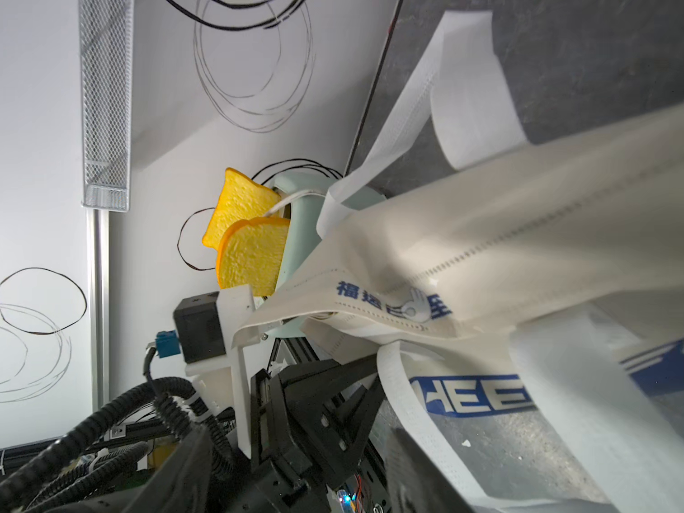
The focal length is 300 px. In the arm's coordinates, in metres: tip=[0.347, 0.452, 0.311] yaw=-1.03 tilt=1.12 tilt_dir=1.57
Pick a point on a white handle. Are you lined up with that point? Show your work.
White handle: pixel (577, 413)
Spot straight below the gripper: (629, 345)
Gap right in the image: about 0.042 m (measured in the arm's xy plane; from this camera angle, the point appears left of the landing spot)
Gap up in the image: about 0.009 m (measured in the arm's xy plane; from this camera angle, the point appears below the landing spot)
Image right, in the arm's axes = (cos(yaw), sin(yaw)) = (cos(-1.03), sin(-1.03)) = (0.515, -0.857)
Image up, in the arm's axes = (-sin(yaw), cos(yaw)) = (0.857, 0.515)
Move = gap right * image right + gap up * image up = 0.042 * (0.515, -0.857) + 0.009 * (0.857, 0.515) = (0.029, -0.031) m
Goal = tip + move = (0.347, 0.452) + (0.029, -0.031) = (0.376, 0.421) m
Length of the move = sqrt(0.029^2 + (-0.031)^2) = 0.042 m
Lined up (within 0.02 m)? 0.042 >= 0.02, so no
